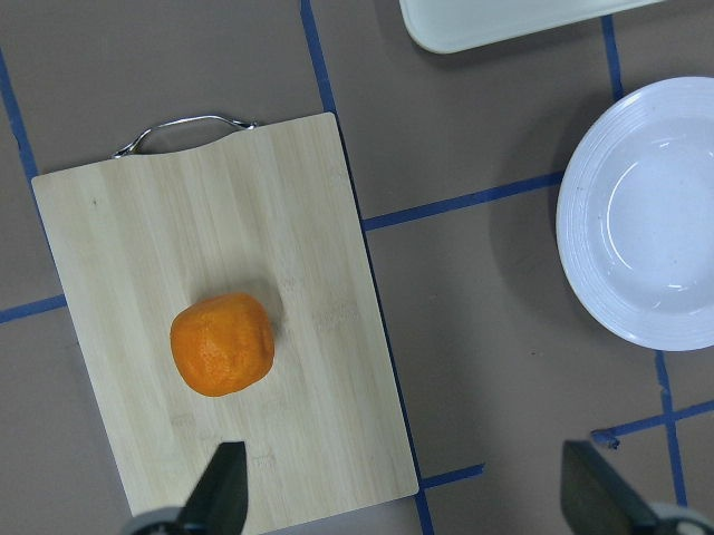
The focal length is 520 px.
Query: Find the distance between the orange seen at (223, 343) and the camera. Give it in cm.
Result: 35.8 cm.
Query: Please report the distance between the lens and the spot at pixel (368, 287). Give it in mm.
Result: 431 mm.
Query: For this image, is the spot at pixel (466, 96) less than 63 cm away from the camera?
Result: Yep.
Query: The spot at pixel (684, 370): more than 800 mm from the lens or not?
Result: Nope.
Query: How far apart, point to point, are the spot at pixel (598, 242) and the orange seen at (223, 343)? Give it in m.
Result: 0.309 m.
